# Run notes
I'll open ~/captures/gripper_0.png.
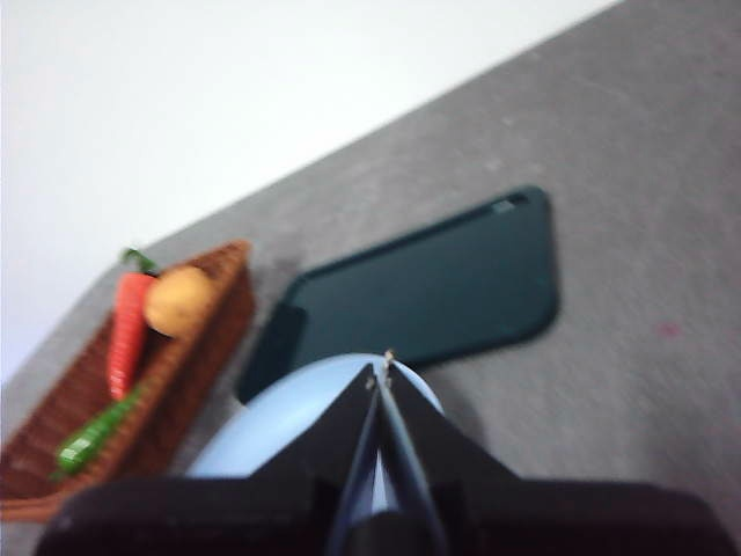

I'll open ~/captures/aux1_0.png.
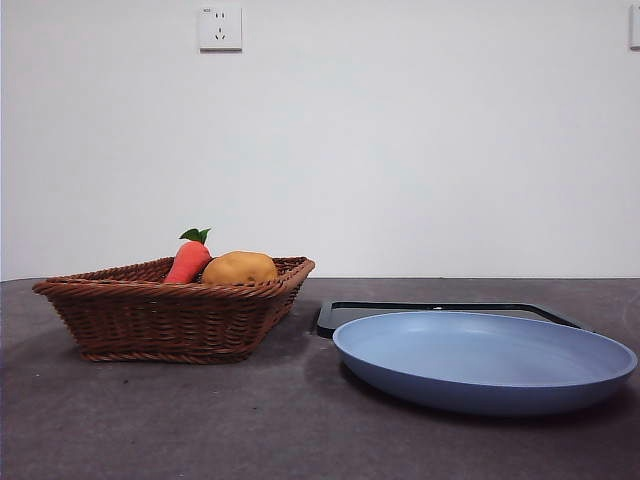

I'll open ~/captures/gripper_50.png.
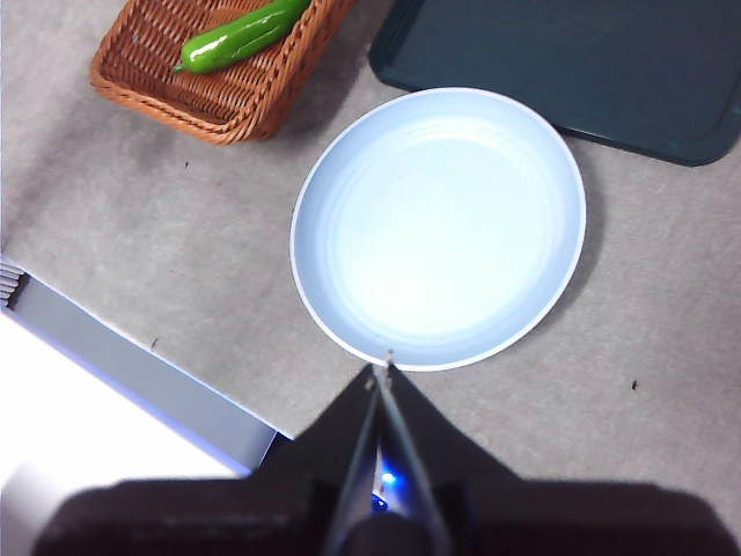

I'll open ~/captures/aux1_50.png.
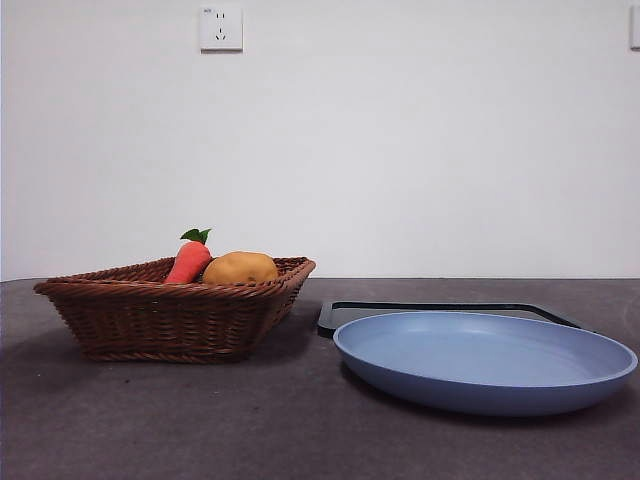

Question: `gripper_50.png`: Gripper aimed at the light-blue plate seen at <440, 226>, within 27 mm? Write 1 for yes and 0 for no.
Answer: 0

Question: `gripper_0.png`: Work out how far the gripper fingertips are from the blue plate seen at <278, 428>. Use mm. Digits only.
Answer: 263

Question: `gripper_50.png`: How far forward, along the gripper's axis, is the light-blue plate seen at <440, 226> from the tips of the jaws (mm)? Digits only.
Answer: 253

